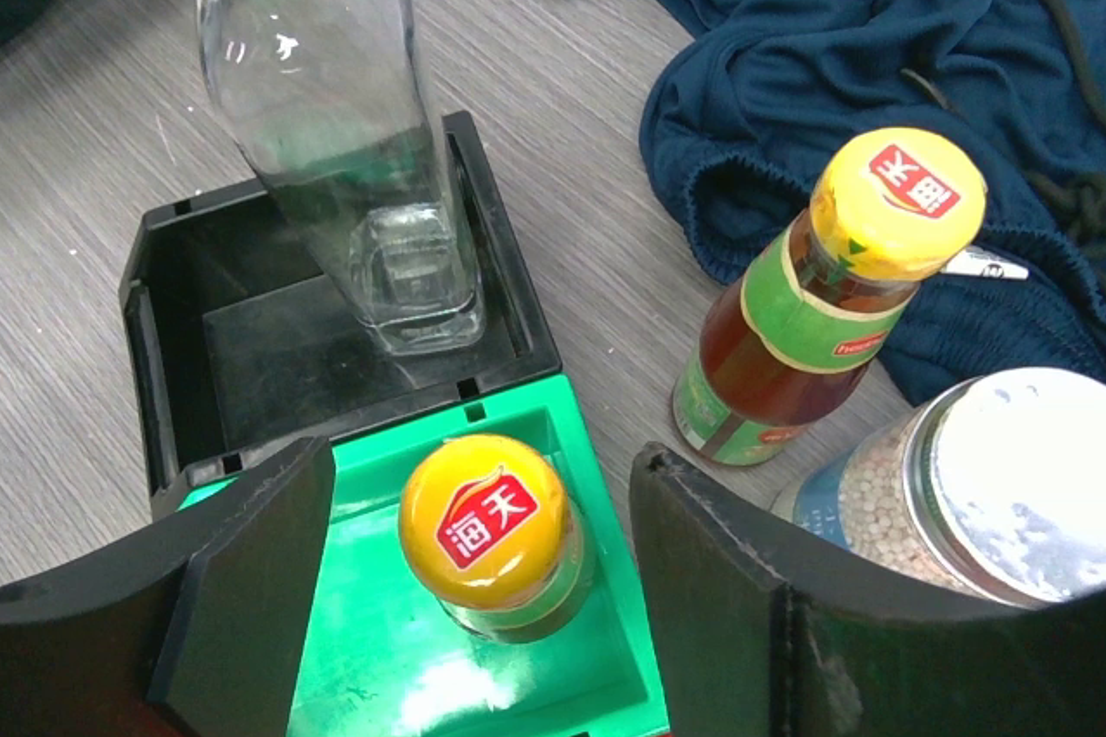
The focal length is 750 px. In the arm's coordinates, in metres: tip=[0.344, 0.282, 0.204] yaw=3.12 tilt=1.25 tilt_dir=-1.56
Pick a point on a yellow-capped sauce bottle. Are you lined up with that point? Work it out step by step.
Yellow-capped sauce bottle: at (487, 533)
Spot straight below the gripper: (474, 458)
Error right in the image ≈ 0.003 m
Error up in the image ≈ -0.015 m
Image right, in the arm's axes = (cos(yaw), sin(yaw)) = (cos(3.12), sin(3.12)) = (-1.000, 0.022)
Image up, in the arm's axes = (-sin(yaw), cos(yaw)) = (-0.022, -1.000)
Move = error right * image right + error up * image up = 0.003 * (-1.000, 0.022) + (-0.015) * (-0.022, -1.000) = (-0.003, 0.015) m
Target = tip + move = (0.344, 0.282) + (-0.003, 0.015) = (0.341, 0.297) m
Length of the move = sqrt((-0.003)^2 + 0.015^2) = 0.015 m
Lined up (within 0.02 m)? 0.015 < 0.02, so yes
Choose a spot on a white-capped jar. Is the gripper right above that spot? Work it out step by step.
White-capped jar: at (1018, 497)
Spot straight below the gripper: (474, 458)
Error right in the image ≈ 0.124 m
Error up in the image ≈ -0.002 m
Image right, in the arm's axes = (cos(yaw), sin(yaw)) = (cos(3.12), sin(3.12)) = (-1.000, 0.022)
Image up, in the arm's axes = (-sin(yaw), cos(yaw)) = (-0.022, -1.000)
Move = error right * image right + error up * image up = 0.124 * (-1.000, 0.022) + (-0.002) * (-0.022, -1.000) = (-0.124, 0.005) m
Target = tip + move = (0.344, 0.282) + (-0.124, 0.005) = (0.220, 0.287) m
Length of the move = sqrt((-0.124)^2 + 0.005^2) = 0.124 m
Lined up (within 0.02 m)? 0.124 >= 0.02, so no
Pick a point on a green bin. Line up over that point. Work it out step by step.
Green bin: at (360, 679)
Spot straight below the gripper: (474, 458)
Error right in the image ≈ -0.065 m
Error up in the image ≈ -0.043 m
Image right, in the arm's axes = (cos(yaw), sin(yaw)) = (cos(3.12), sin(3.12)) = (-1.000, 0.022)
Image up, in the arm's axes = (-sin(yaw), cos(yaw)) = (-0.022, -1.000)
Move = error right * image right + error up * image up = -0.065 * (-1.000, 0.022) + (-0.043) * (-0.022, -1.000) = (0.066, 0.042) m
Target = tip + move = (0.344, 0.282) + (0.066, 0.042) = (0.410, 0.324) m
Length of the move = sqrt(0.066^2 + 0.042^2) = 0.078 m
Lined up before the move (within 0.02 m)? 0.078 >= 0.02, so no
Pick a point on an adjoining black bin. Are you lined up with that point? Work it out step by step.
Adjoining black bin: at (167, 350)
Spot straight below the gripper: (474, 458)
Error right in the image ≈ -0.151 m
Error up in the image ≈ 0.092 m
Image right, in the arm's axes = (cos(yaw), sin(yaw)) = (cos(3.12), sin(3.12)) = (-1.000, 0.022)
Image up, in the arm's axes = (-sin(yaw), cos(yaw)) = (-0.022, -1.000)
Move = error right * image right + error up * image up = -0.151 * (-1.000, 0.022) + 0.092 * (-0.022, -1.000) = (0.149, -0.095) m
Target = tip + move = (0.344, 0.282) + (0.149, -0.095) = (0.493, 0.187) m
Length of the move = sqrt(0.149^2 + (-0.095)^2) = 0.177 m
Lined up (within 0.02 m)? 0.177 >= 0.02, so no
